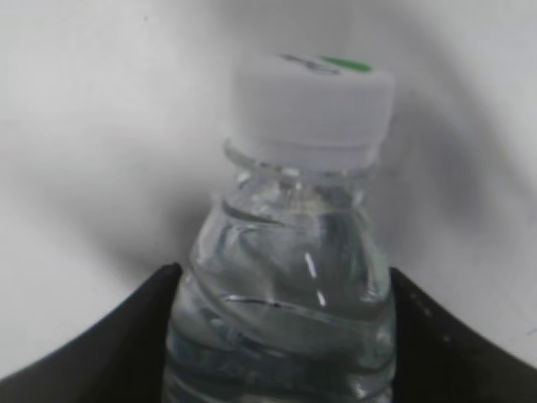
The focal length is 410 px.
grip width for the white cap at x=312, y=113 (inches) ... 1.2
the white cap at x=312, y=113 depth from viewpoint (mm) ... 115
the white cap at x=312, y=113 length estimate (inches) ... 1.8
